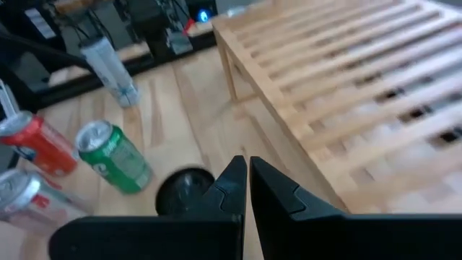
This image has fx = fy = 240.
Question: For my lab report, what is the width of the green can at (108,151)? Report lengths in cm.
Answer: 5.9cm

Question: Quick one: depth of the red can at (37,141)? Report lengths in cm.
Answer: 38.3cm

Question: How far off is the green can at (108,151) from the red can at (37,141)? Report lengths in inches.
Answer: 6.7in

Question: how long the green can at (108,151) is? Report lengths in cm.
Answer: 12.9cm

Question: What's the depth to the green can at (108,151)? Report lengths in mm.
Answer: 313mm

